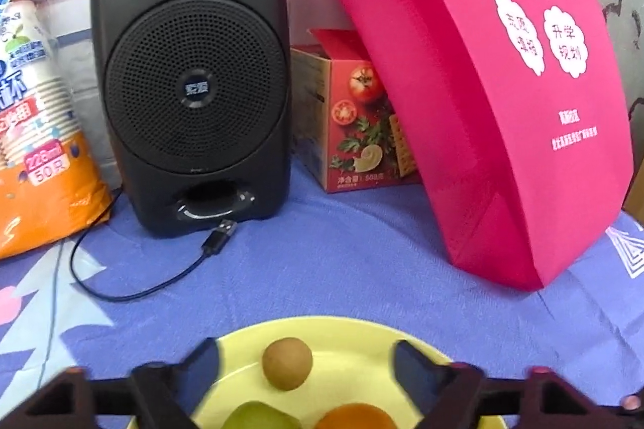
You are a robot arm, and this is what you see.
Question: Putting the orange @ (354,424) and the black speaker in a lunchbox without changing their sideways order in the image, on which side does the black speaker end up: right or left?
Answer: left

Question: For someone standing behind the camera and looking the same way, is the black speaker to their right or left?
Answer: left

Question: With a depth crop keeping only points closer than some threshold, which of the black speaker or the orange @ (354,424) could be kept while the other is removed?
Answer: the orange

